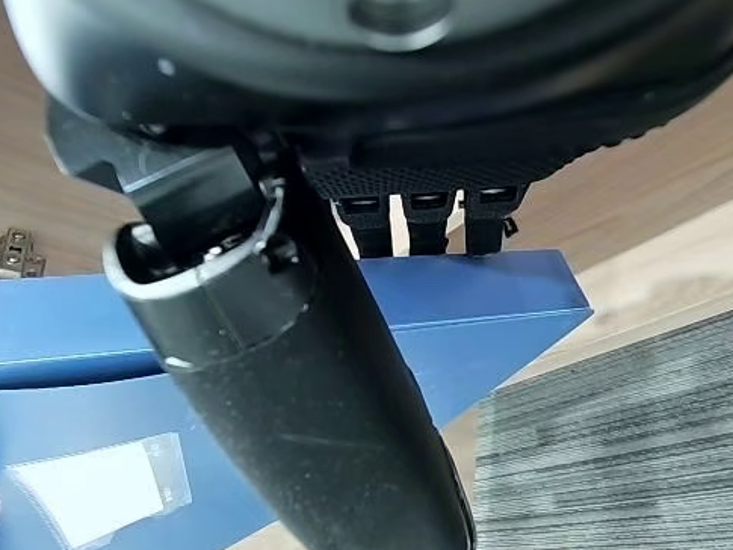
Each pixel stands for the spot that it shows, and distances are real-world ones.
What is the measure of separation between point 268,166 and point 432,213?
75mm

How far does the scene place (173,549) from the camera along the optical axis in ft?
0.72

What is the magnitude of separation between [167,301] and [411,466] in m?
0.04

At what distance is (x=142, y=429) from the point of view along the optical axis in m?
0.14

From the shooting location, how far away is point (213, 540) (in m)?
0.23

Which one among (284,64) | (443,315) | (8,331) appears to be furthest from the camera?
(443,315)

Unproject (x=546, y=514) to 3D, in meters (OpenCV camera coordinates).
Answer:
(0.282, 0.376, 0.692)

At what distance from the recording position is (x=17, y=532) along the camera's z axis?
17.2 cm

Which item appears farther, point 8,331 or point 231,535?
point 231,535

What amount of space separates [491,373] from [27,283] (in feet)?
0.57

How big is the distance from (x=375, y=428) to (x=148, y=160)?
45mm

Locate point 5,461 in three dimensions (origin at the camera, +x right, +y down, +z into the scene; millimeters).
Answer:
(-109, 57, 138)

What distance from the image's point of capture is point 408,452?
6.9 cm

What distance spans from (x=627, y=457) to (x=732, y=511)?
0.13 meters

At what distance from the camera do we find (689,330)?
60.5cm

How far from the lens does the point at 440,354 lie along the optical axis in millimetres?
169

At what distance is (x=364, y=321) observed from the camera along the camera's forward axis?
64 millimetres

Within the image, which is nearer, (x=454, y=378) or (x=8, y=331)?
(x=8, y=331)

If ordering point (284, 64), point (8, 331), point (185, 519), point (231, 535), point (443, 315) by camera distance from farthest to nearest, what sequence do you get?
1. point (231, 535)
2. point (185, 519)
3. point (443, 315)
4. point (8, 331)
5. point (284, 64)

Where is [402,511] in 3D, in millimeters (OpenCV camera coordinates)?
(6, 38, 72)

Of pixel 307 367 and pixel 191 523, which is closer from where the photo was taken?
pixel 307 367

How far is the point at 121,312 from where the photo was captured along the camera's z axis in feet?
0.41

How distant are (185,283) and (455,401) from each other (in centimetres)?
19.7
